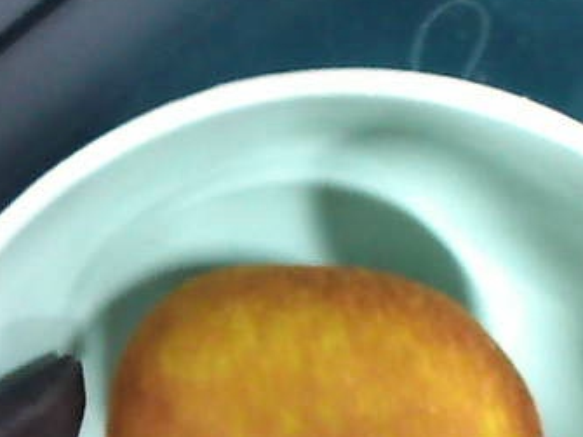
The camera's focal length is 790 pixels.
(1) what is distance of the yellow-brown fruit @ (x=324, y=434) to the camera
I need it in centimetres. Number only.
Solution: 10.9
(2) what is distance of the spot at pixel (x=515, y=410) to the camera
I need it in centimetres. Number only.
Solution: 11.4
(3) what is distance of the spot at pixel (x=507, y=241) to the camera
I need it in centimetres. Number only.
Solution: 13.8
